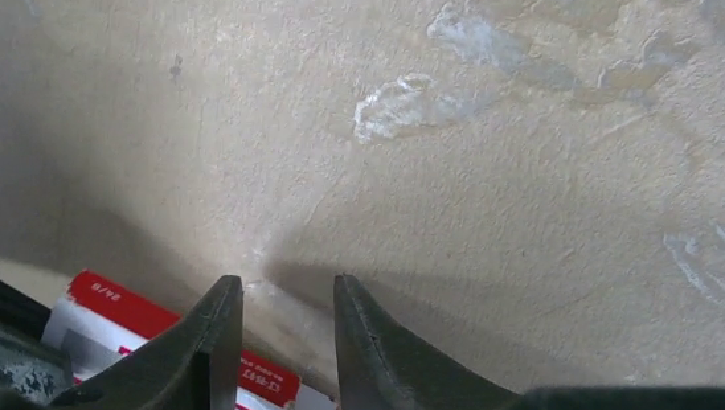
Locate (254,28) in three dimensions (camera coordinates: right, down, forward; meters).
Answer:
(-0.028, -0.045, 0.145)

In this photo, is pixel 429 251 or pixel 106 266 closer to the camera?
pixel 429 251

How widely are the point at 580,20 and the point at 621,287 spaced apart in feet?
0.194

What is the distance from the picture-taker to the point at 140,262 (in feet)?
0.555

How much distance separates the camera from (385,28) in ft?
0.450

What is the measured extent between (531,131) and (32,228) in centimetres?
15.5

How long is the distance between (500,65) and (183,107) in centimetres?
8.3

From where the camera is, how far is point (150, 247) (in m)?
0.167

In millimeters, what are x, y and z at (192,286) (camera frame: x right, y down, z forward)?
(-51, 24, 166)

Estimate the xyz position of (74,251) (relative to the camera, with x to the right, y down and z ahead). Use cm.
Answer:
(-9.3, 1.5, 17.5)

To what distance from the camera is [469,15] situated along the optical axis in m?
0.132

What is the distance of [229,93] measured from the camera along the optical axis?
150mm

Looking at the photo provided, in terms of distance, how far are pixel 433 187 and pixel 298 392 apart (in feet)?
0.222

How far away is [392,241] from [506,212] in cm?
2.8

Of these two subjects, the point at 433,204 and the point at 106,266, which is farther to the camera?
the point at 106,266

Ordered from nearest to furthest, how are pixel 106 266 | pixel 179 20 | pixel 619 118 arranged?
pixel 619 118
pixel 179 20
pixel 106 266

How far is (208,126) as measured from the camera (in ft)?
0.505

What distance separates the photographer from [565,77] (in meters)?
0.130

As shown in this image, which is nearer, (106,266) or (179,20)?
(179,20)

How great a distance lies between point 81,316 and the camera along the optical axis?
0.461ft

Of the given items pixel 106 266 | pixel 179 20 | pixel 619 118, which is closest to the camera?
pixel 619 118

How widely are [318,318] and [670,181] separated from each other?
89 mm

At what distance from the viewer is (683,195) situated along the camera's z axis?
12.9 cm
